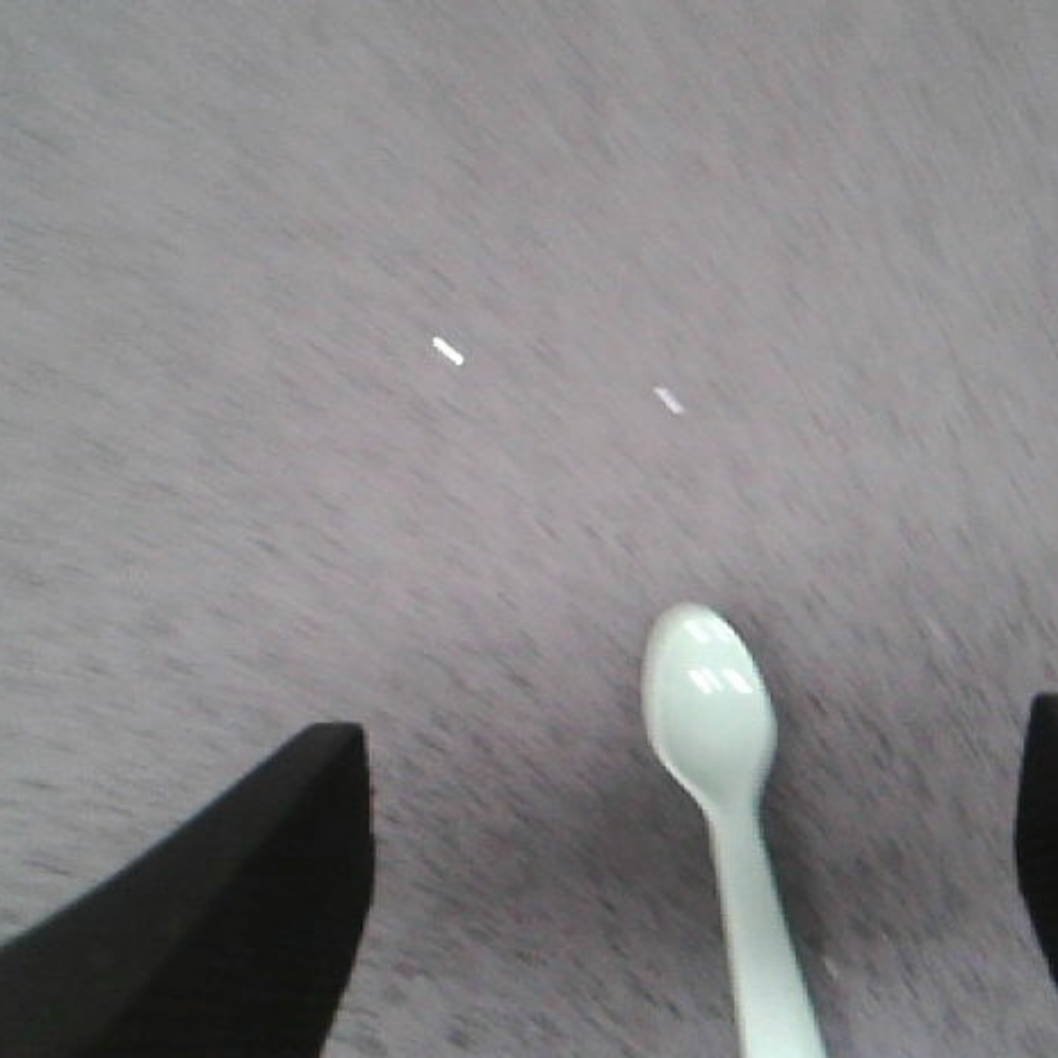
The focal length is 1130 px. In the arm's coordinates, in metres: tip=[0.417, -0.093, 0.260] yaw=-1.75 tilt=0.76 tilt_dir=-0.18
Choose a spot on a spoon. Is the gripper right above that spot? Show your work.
Spoon: pixel (707, 707)
Where the gripper would land: (668, 883)
Error right in the picture ~ 0.010 m
Error up in the picture ~ 0.046 m
Picture right, in the arm's axes = (cos(yaw), sin(yaw)) = (cos(-1.75), sin(-1.75)) = (-0.178, -0.984)
Picture up, in the arm's axes = (-sin(yaw), cos(yaw)) = (0.984, -0.178)
Move = error right * picture right + error up * picture up = 0.010 * (-0.178, -0.984) + 0.046 * (0.984, -0.178) = (0.043, -0.018) m
New position = tip + move = (0.417, -0.093) + (0.043, -0.018) = (0.460, -0.111) m
Length of the move = sqrt(0.043**2 + (-0.018)**2) = 0.047 m
Lined up (within 0.02 m)? 0.047 >= 0.02, so no
